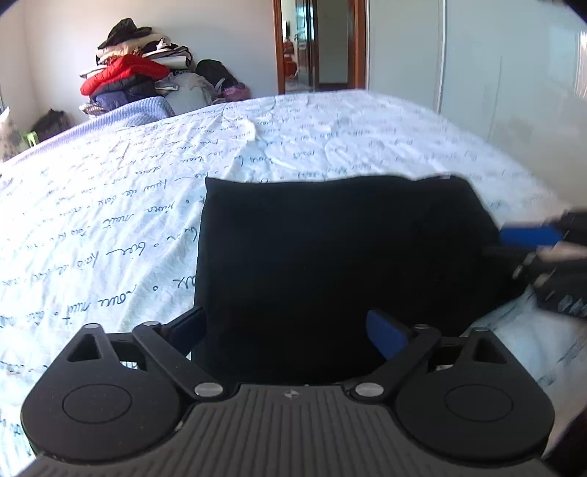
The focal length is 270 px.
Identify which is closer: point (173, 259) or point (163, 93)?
point (173, 259)

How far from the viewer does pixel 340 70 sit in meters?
3.522

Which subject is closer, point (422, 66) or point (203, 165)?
point (203, 165)

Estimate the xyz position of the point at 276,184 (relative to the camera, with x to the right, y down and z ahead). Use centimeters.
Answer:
(-1.4, -6.2, 27.4)

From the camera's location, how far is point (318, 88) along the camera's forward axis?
3666 mm

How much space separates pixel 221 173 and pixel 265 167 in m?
0.060

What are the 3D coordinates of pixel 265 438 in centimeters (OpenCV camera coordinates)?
(-0.5, 3.9, 4.6)

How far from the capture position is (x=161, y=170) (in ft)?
1.262

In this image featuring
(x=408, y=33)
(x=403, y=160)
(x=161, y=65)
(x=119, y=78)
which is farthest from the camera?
(x=161, y=65)

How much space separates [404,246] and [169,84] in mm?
2184

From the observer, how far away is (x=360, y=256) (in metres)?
0.194

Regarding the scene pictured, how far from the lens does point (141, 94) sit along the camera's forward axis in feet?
4.876

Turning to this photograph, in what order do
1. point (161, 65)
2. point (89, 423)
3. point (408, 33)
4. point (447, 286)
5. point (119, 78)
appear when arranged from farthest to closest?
point (161, 65), point (119, 78), point (408, 33), point (447, 286), point (89, 423)

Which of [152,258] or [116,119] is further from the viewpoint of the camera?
[116,119]

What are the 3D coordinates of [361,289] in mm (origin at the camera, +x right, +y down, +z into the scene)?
(46, 28, 173)

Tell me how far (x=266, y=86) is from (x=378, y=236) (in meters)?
2.608

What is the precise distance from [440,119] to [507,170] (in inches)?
10.17

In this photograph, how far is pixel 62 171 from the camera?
0.479 m

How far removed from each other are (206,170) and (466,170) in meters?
0.380

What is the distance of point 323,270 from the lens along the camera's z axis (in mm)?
188

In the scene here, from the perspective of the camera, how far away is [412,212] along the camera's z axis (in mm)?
224

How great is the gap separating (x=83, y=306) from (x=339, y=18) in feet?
14.477

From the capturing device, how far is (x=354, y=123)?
1.596 feet
